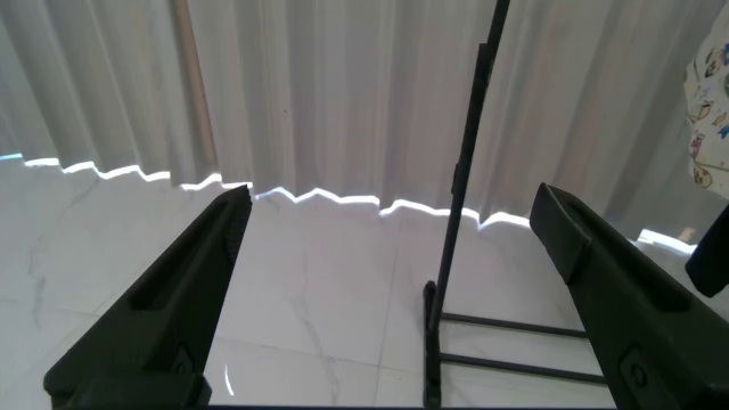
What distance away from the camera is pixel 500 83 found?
4.189ft

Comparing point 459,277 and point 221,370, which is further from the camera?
point 459,277

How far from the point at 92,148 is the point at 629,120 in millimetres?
2149

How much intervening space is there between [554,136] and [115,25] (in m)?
1.658

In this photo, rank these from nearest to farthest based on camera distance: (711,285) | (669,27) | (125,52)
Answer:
1. (711,285)
2. (669,27)
3. (125,52)

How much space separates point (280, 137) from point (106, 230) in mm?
710

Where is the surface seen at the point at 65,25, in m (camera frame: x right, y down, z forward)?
(-1.130, -0.693, 1.367)

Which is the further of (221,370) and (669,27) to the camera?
(669,27)

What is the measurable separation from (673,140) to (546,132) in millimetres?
458

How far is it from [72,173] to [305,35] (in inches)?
47.55

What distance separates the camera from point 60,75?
4.842ft

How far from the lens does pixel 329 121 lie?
4.712 feet

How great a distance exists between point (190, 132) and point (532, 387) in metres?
1.457

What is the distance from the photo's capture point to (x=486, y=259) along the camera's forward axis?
129.1 cm

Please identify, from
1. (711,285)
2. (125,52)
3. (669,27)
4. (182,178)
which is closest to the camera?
(711,285)

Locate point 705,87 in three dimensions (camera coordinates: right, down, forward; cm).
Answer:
(59.6, -21.3, 63.6)

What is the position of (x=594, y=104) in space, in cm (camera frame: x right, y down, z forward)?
(80.2, -36.4, 127.3)

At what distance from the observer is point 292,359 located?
2.982ft

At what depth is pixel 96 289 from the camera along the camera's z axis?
1.049 metres

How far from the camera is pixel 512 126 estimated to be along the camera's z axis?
4.406 ft

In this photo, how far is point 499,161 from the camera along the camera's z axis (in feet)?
4.615

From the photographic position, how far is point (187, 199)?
147.5cm

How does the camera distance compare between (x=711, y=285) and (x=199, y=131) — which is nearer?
(x=711, y=285)
